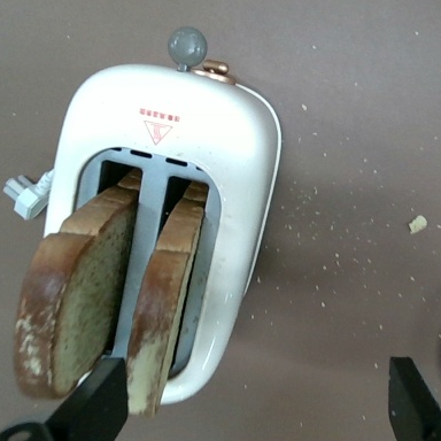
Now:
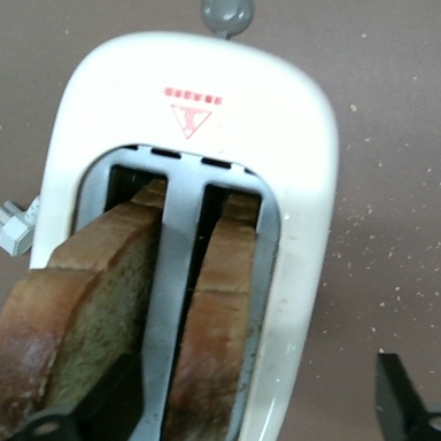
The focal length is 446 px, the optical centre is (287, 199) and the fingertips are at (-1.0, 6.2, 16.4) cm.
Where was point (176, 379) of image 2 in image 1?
[138, 302]
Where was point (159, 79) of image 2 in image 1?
[134, 102]
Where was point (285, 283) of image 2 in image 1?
[223, 247]
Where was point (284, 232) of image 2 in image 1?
[223, 212]
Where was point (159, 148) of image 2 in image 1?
[135, 150]
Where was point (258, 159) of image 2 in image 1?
[206, 160]
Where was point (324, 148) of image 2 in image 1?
[254, 153]
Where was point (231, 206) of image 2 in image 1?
[191, 190]
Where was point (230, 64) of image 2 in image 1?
[187, 92]
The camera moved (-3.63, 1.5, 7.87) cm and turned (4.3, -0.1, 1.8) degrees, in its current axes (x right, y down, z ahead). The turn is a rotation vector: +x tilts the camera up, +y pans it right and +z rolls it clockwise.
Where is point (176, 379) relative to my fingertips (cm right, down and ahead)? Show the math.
In image 1: (138, 302)
Lens distortion: small
Corrected for the turn = (138, 302) rotated by (-4.3, 0.1, -1.8) degrees = (140, 343)
Parallax in x = 140 - 176 = -36 px
Pixels from centre = 140 - 287 = -147 px
Depth = (focal length × move right - pixels from centre × move ahead) / parallax = (446 × (-3.63) - (-147) × 7.87) / (-36) = (-1618.98 - (-1156.89)) / (-36) = -462.09 / (-36) = 12.8 cm
Right of the camera = (x - centre x) × depth / focal length = (176 - 287) × 12.8 / 446 = -3.2 cm
Down from the camera = (y - centre y) × depth / focal length = (379 - 199) × 12.8 / 446 = 5.2 cm
Offset = (right, down, depth) - fingertips = (-3.2, 5.2, 12.8) - (-1.0, 6.2, 16.4) = (-2.2, -1.0, -3.6) cm
If I closed now, would that point be between the fingertips? maybe
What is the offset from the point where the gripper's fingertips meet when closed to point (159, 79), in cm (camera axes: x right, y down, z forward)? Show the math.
In image 1: (134, 102)
Lens distortion: small
Corrected for the turn = (134, 102) rotated by (-4.3, 0.1, -1.8) degrees = (134, 141)
Parallax in y = 141 - 79 = 62 px
Pixels from centre = 141 - 199 = -58 px
Depth = (focal length × move down - pixels from centre × move ahead) / parallax = (446 × 1.5 - (-58) × 7.87) / 62 = (669 - (-456.46)) / 62 = 1125.46 / 62 = 18.2 cm
Right of the camera = (x - centre x) × depth / focal length = (159 - 287) × 18.2 / 446 = -5.2 cm
Down from the camera = (y - centre y) × depth / focal length = (79 - 199) × 18.2 / 446 = -4.9 cm
Offset = (right, down, depth) - fingertips = (-5.2, -4.9, 18.2) - (-1.0, 6.2, 16.4) = (-4.2, -11.1, 1.8) cm
If I closed now, would that point be between the fingertips? no
